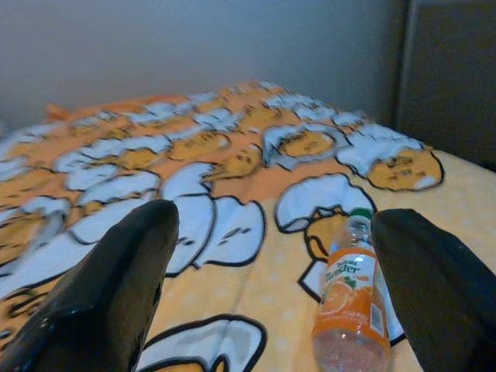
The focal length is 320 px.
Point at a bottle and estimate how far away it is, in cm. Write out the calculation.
Pixel: (353, 306)
Opposite edges: (321, 299), (381, 293)
Span in pixels = sqrt((381 - 321)^2 + (299 - 293)^2) = 60 px
Actual span ≈ 4.8 cm
Distance from the camera = focal length * actual span / span in pixels = 320 * 4.8 / 60 = 25.6 cm
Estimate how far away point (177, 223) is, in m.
0.107
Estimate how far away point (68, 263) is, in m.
0.374
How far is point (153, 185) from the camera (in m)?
0.525
